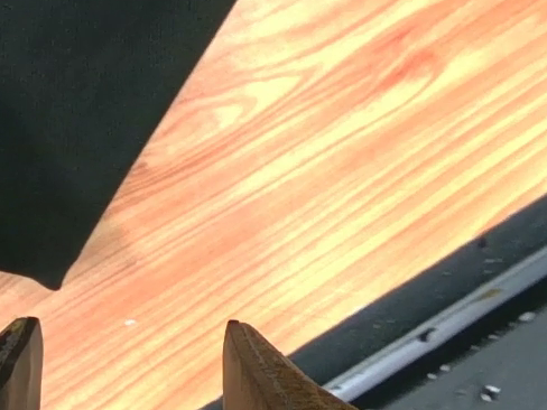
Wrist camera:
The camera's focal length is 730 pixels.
Distance of the surface at column 275, row 16 from the lens in inches? Number only. -> 7
Tell me the distance between the camera and the surface at column 220, row 270. In inches, please. Number only. -> 7
Find the depth of the surface at column 95, row 356. In inches, please. Number only. -> 7
How far is the surface at column 244, row 161 from me, looking through this camera in inches? Number only. -> 7
